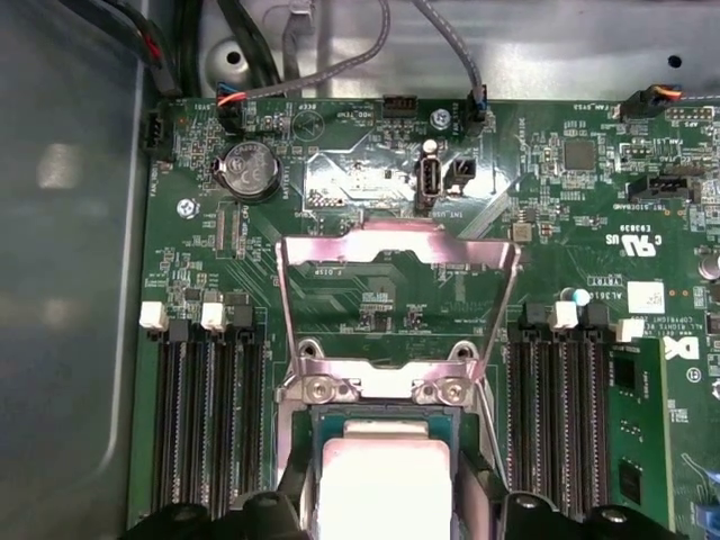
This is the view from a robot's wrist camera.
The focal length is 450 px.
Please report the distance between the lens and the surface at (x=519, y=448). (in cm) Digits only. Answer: 15.3
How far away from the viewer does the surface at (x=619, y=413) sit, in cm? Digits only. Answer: 14.6
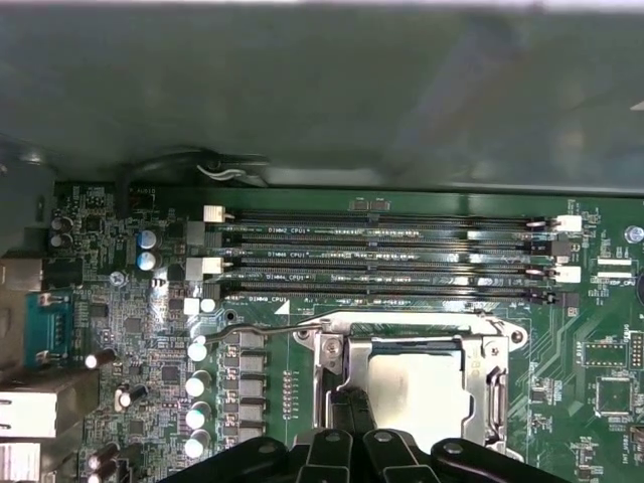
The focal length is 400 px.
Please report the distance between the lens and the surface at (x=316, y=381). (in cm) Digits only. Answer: 16.9
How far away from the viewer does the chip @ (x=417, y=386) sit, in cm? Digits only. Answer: 16.8
